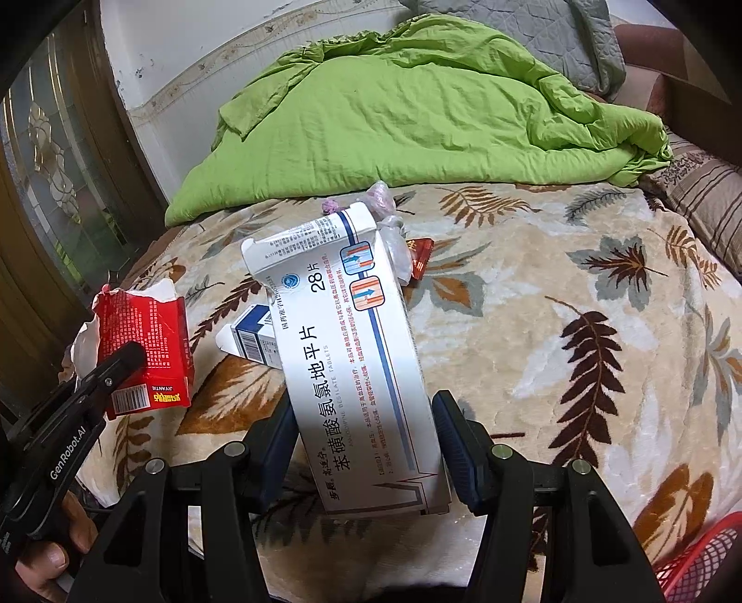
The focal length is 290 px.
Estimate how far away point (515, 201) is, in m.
0.337
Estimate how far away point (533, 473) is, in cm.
6.2
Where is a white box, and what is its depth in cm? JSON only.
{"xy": [353, 362], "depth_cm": 10.2}
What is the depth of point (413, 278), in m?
0.266
